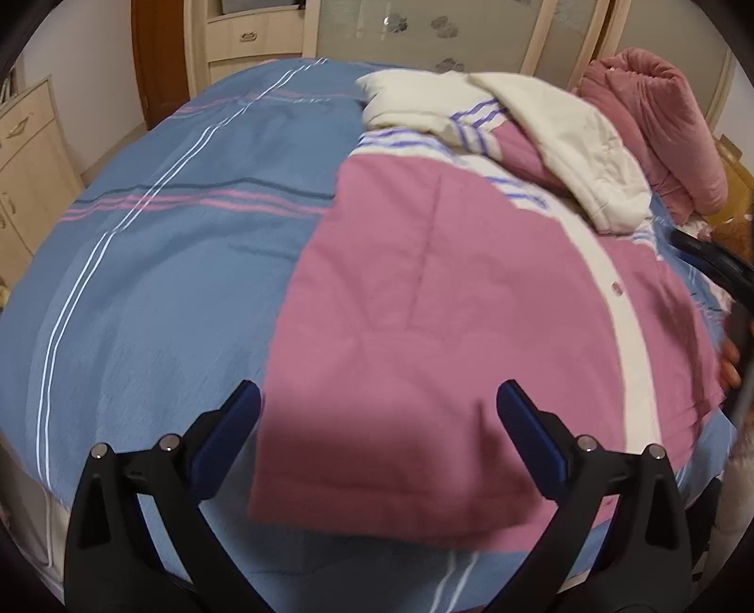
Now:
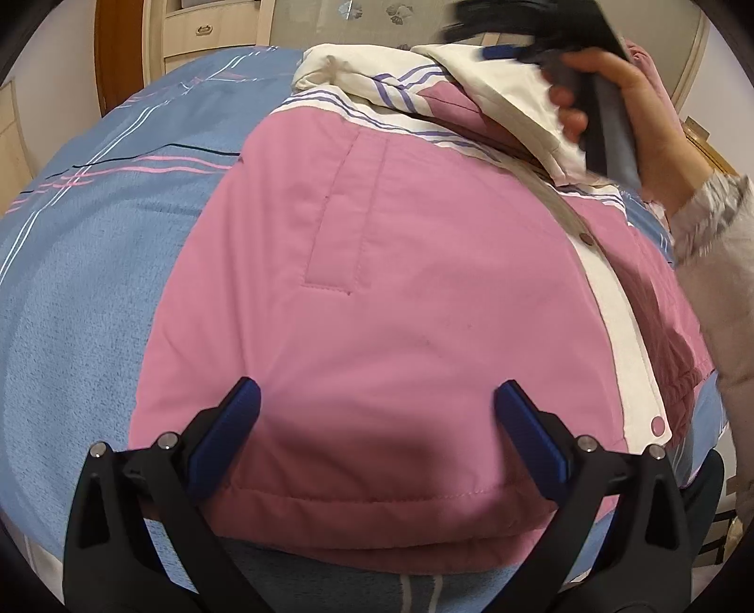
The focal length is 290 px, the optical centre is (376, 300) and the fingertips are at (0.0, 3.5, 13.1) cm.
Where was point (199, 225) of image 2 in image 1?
[298, 272]
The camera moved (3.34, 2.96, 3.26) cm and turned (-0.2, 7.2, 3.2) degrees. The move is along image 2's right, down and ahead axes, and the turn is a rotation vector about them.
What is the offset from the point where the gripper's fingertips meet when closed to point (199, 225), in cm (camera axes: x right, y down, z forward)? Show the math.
Match in image 1: (298, 272)
Lens distortion: too large to triangulate
Depth ≈ 12.9 cm
Right of the camera ≈ -9.4 cm
Down from the camera ≈ -4.0 cm
Offset = (right, down, depth) − fingertips = (-9.4, -4.0, 12.9) − (0.0, 3.5, 13.1) = (-9.4, -7.5, -0.2) cm
If I closed now, would that point be between the fingertips? no
